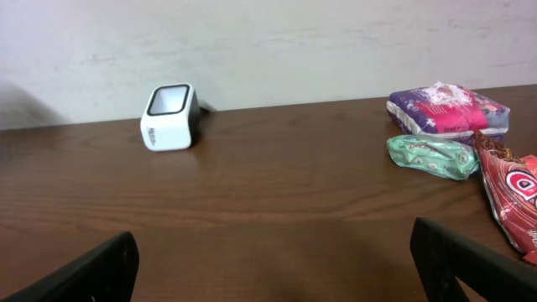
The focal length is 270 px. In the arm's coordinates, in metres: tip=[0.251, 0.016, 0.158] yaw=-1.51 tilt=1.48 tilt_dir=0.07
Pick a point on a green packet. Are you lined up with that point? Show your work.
Green packet: at (440, 156)
Spot straight below the gripper: below the image
Error right in the image ≈ 0.213 m
Error up in the image ≈ 0.237 m
Image right, in the arm's axes = (cos(yaw), sin(yaw)) = (cos(-1.51), sin(-1.51)) = (0.061, -0.998)
Image up, in the arm's axes = (-sin(yaw), cos(yaw)) = (0.998, 0.061)
Move = error right × image right + error up × image up = 0.213 × (0.061, -0.998) + 0.237 × (0.998, 0.061) = (0.250, -0.198) m
New position = tip + move = (0.251, 0.016) + (0.250, -0.198) = (0.501, -0.182) m
Distance to move = √(0.250² + (-0.198)²) = 0.319 m
Lined up (within 0.02 m)? 0.319 ≥ 0.02, so no
